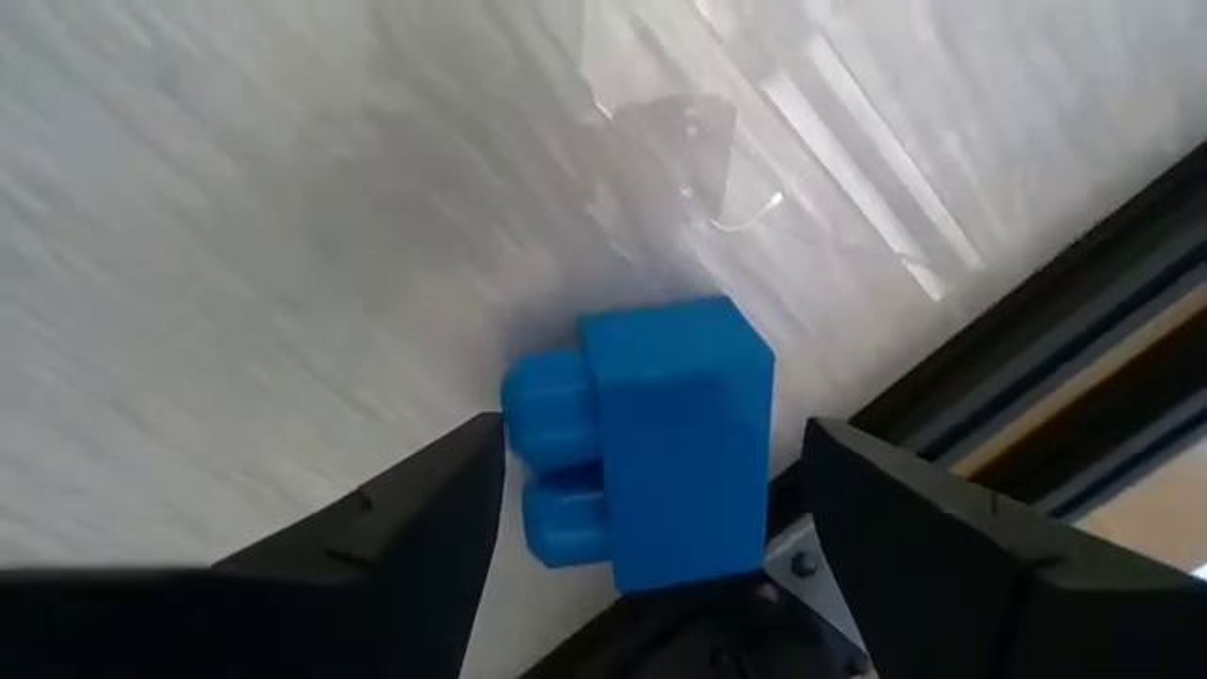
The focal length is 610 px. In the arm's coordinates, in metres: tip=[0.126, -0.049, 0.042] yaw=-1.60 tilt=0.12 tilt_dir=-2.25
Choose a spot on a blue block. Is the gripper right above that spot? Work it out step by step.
Blue block: pixel (638, 414)
Where the gripper would land: (642, 389)
Gap right in the image ≈ -0.001 m
Gap up in the image ≈ -0.006 m
Image right, in the arm's axes = (cos(yaw), sin(yaw)) = (cos(-1.60), sin(-1.60)) = (-0.029, -1.000)
Image up, in the arm's axes = (-sin(yaw), cos(yaw)) = (1.000, -0.029)
Move = gap right · image right + gap up · image up = -0.001 · (-0.029, -1.000) + (-0.006) · (1.000, -0.029) = (-0.006, 0.001) m
New position = tip + move = (0.126, -0.049) + (-0.006, 0.001) = (0.120, -0.048) m
Length of the move = √((-0.006)² + 0.001²) = 0.006 m
Lined up (within 0.02 m)? 0.006 < 0.02, so yes
